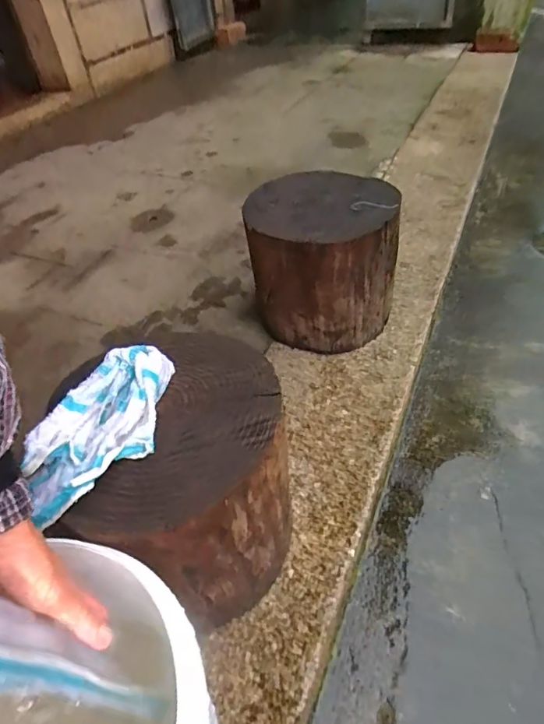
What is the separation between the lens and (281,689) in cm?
50.4

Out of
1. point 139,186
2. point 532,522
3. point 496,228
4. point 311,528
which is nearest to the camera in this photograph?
point 311,528

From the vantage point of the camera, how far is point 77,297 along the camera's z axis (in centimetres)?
111.5

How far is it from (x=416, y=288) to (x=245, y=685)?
2.675ft

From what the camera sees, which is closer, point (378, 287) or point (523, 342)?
point (378, 287)

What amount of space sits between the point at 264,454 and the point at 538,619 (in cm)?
48.5

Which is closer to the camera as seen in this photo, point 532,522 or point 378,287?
point 532,522

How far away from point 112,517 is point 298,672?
0.990 ft

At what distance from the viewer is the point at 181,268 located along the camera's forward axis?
1.18m

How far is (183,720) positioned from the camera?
0.30m

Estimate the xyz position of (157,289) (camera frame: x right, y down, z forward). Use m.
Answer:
(-0.277, -0.175, 1.104)

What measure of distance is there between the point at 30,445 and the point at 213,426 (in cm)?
16.3

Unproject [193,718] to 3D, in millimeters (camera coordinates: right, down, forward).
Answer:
(-53, 241, 307)

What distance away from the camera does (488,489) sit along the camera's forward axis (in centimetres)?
76.0

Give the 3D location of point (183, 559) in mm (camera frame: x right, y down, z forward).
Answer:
(-82, 183, 421)

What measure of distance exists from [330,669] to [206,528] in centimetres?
34.4

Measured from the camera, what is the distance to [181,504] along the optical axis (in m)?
0.39

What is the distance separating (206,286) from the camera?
43.84 inches

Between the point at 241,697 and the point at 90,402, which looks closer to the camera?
the point at 90,402

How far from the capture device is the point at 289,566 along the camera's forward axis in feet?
1.96

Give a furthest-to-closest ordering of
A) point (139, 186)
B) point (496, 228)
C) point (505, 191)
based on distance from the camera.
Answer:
point (505, 191), point (139, 186), point (496, 228)

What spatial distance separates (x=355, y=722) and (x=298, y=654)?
0.410 feet

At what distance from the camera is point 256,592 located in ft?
1.82
